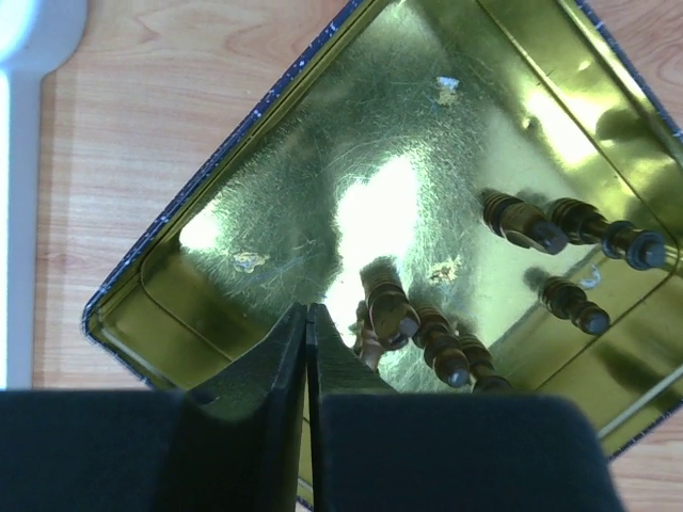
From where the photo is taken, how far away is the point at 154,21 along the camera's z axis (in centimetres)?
16.3

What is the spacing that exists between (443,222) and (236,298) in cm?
9.1

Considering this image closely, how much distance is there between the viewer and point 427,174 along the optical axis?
0.183m

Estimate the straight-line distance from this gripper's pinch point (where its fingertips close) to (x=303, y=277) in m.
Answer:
0.044

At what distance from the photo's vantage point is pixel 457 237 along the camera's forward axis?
0.628 ft

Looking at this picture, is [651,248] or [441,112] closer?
[651,248]

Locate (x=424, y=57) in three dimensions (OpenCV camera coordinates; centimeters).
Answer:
(3.0, -7.3, 16.9)

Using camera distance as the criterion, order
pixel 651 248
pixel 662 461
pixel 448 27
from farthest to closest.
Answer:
1. pixel 662 461
2. pixel 448 27
3. pixel 651 248

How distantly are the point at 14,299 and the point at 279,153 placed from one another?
0.117 meters

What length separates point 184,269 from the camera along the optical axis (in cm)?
18.6

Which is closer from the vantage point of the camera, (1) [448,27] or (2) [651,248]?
(2) [651,248]

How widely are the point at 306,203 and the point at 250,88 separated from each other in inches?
1.91

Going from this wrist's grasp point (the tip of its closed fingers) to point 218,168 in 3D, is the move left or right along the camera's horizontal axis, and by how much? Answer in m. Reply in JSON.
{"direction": "left", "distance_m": 0.028}

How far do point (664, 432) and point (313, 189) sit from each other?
214mm

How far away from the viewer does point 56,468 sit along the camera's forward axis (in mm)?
30

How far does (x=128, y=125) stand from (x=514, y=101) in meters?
0.148

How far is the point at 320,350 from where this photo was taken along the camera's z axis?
9.9 cm

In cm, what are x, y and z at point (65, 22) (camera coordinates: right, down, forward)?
(-9.3, -7.9, 15.0)

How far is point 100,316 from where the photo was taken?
0.478 ft

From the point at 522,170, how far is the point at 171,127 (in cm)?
13.9

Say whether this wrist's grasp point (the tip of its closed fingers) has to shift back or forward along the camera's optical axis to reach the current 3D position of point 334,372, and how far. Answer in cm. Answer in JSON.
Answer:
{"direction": "back", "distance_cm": 6.1}

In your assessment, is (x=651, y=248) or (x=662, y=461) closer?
(x=651, y=248)

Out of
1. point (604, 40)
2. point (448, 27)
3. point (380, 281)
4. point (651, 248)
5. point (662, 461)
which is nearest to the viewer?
point (604, 40)

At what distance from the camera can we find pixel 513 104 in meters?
0.177

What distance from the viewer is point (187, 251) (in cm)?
18.4

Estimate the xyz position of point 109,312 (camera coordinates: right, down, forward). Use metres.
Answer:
(-0.078, 0.019, 0.152)

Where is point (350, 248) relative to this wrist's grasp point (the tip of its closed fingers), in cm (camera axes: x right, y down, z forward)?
(1.4, -2.2, 4.0)
